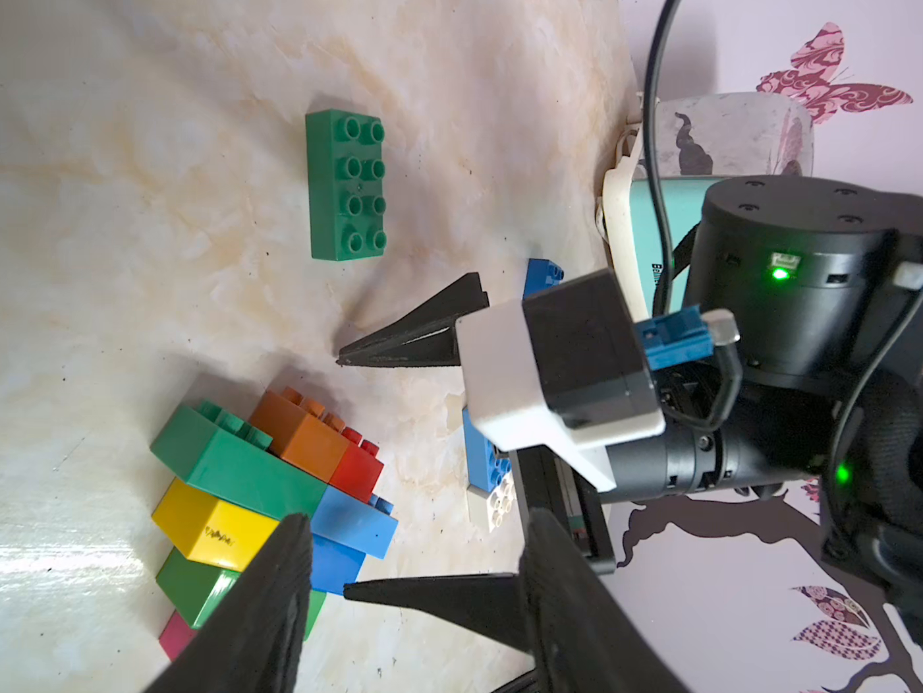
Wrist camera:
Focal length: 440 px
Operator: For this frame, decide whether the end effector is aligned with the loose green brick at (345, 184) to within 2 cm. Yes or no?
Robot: No
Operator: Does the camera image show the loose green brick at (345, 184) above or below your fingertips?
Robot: Above
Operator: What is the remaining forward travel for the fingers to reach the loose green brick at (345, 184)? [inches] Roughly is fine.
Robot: 5 in
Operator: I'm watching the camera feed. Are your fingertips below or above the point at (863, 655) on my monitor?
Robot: Above
